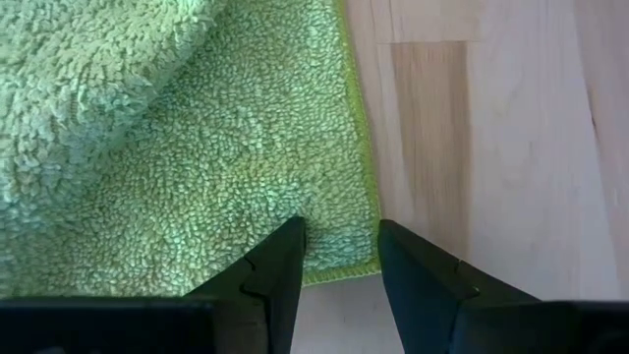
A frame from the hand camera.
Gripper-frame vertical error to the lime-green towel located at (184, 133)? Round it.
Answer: Up 0.03 meters.
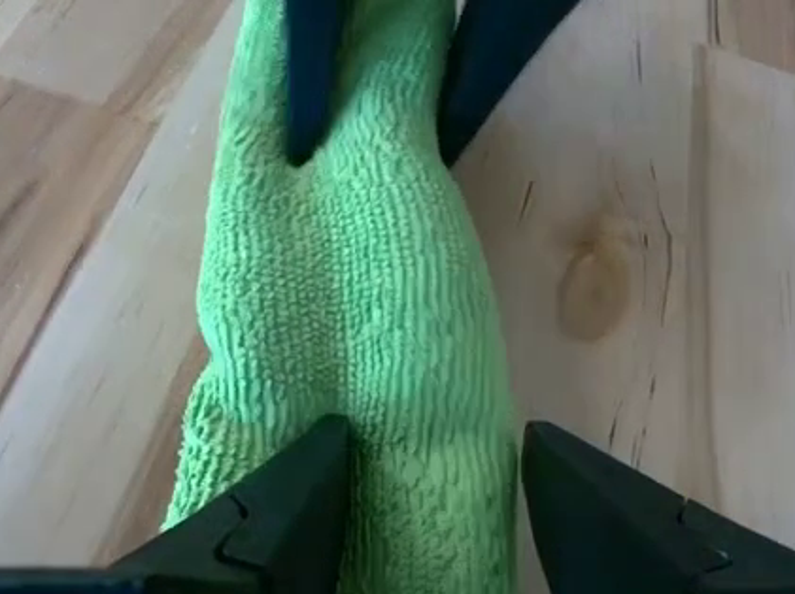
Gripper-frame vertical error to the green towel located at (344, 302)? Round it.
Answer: Up 0.02 meters.
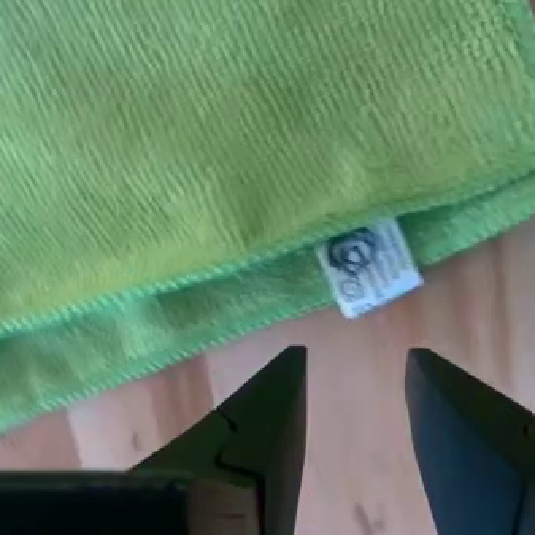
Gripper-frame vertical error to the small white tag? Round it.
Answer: Up 0.02 meters.
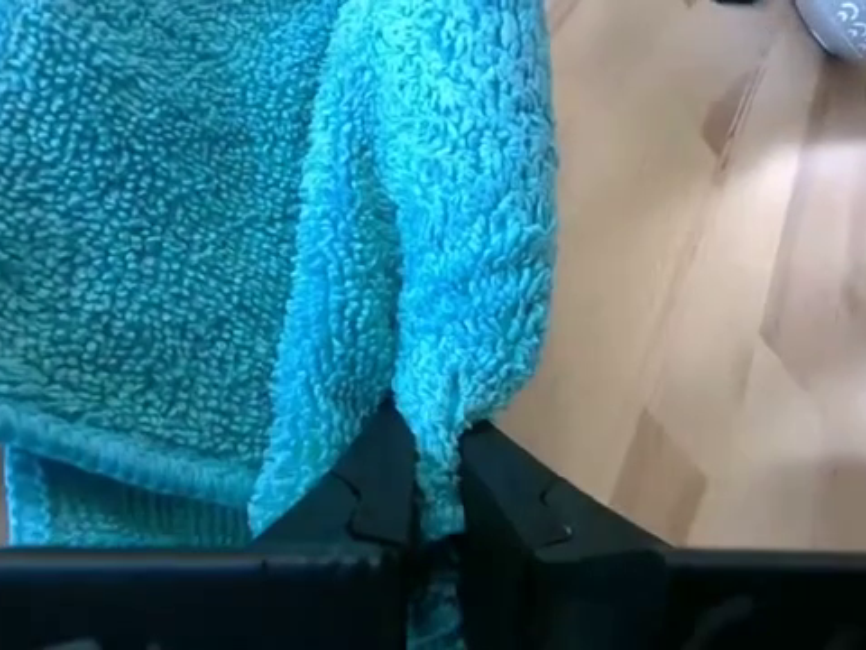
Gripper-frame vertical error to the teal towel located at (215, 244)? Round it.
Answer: Up 0.03 meters.
